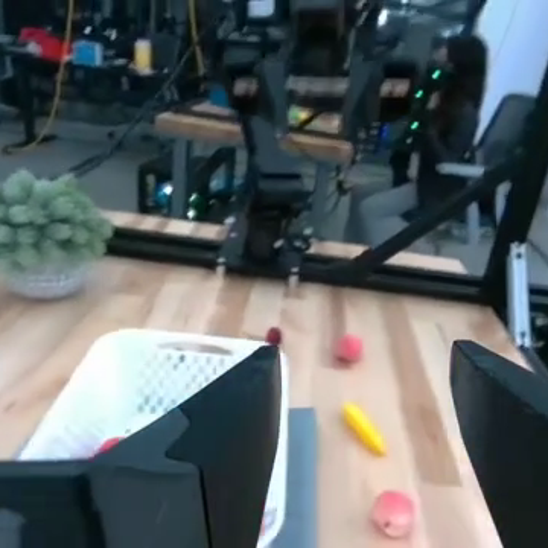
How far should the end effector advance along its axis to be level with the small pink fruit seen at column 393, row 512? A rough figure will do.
~18 cm.
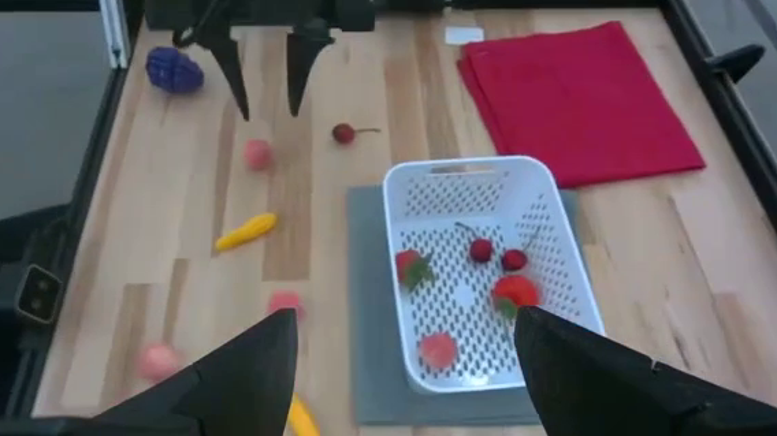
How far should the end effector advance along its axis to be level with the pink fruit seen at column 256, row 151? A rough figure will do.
~38 cm.
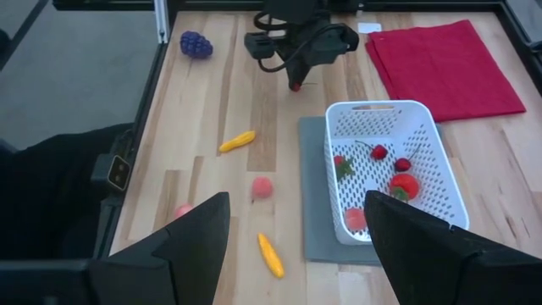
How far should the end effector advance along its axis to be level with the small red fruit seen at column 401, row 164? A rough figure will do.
~29 cm.
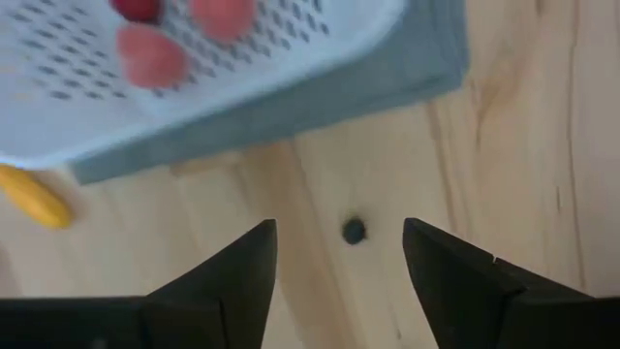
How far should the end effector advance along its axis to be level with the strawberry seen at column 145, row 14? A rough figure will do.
~8 cm.
